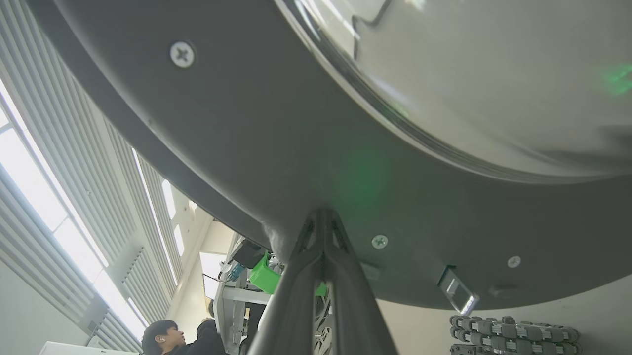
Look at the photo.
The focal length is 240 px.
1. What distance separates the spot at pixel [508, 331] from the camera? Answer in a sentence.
It's roughly 349 mm from the lens.
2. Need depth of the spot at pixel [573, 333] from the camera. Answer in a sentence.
That's 319 mm.
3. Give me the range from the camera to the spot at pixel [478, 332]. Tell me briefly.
About 375 mm from the camera.
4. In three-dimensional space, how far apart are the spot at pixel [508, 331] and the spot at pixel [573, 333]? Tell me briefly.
~86 mm
